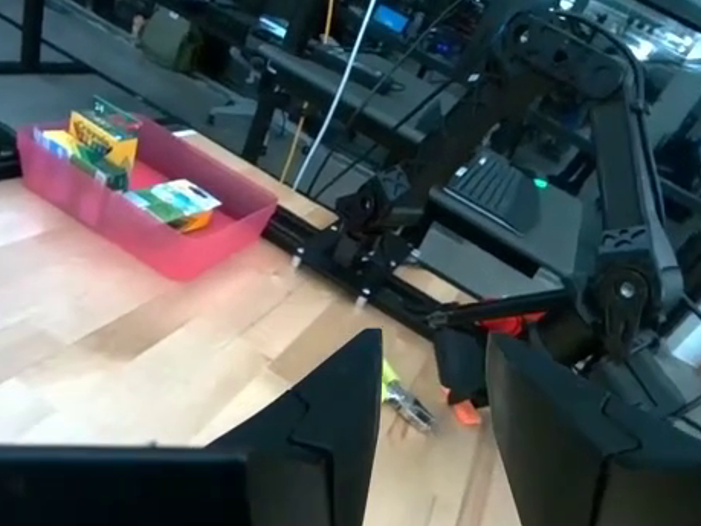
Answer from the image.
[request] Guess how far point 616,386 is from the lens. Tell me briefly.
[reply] From where the picture was taken, point 616,386 is about 42.4 centimeters away.
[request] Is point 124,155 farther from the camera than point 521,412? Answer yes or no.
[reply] yes
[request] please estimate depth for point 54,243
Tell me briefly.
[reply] In camera coordinates, point 54,243 has a depth of 55.1 centimeters.
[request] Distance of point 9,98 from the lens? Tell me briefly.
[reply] The z-distance from the camera to point 9,98 is 256.3 centimeters.
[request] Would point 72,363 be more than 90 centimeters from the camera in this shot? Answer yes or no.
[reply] no
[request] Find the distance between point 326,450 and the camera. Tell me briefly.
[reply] The distance from the camera to point 326,450 is 5.8 centimeters.
